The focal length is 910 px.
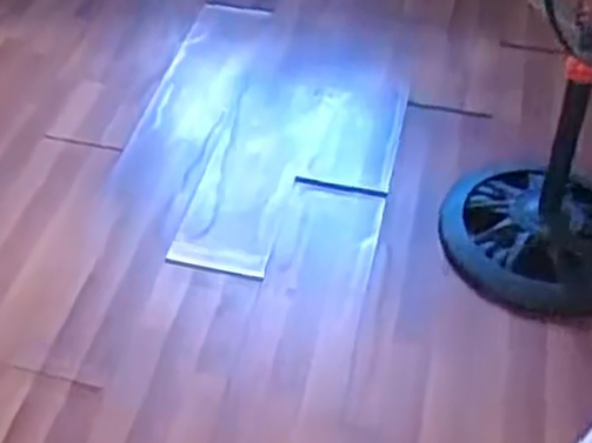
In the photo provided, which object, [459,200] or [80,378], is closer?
[80,378]

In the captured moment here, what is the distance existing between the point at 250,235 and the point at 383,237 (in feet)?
1.013

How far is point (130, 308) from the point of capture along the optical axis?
6.865ft

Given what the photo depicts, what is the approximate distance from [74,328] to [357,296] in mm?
672

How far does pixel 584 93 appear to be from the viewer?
1.665m

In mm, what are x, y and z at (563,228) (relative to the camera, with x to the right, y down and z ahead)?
(491, 9, 1737)

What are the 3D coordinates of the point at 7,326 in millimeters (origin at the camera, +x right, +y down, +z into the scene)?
(-617, 224, 1922)

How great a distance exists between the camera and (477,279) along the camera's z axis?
172.7 centimetres

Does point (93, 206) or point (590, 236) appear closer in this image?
point (590, 236)

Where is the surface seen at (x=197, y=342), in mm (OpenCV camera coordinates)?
(-180, 217, 1656)

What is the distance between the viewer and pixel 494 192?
180.5 cm

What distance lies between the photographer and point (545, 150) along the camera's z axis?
2.068 metres

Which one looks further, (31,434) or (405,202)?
(405,202)

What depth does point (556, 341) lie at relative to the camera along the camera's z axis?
5.603ft

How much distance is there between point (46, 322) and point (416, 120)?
0.924 metres

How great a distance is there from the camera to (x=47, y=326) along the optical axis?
197.7cm

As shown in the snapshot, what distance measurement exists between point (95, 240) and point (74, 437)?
1.962ft

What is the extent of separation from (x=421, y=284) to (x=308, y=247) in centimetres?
22.2

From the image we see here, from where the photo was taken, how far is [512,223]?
175.2 centimetres

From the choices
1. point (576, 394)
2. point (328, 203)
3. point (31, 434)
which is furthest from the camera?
point (328, 203)

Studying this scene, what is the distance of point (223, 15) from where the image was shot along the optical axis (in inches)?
89.79

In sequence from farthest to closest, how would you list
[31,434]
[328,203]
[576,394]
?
[328,203], [576,394], [31,434]

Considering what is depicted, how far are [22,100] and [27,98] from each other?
12mm
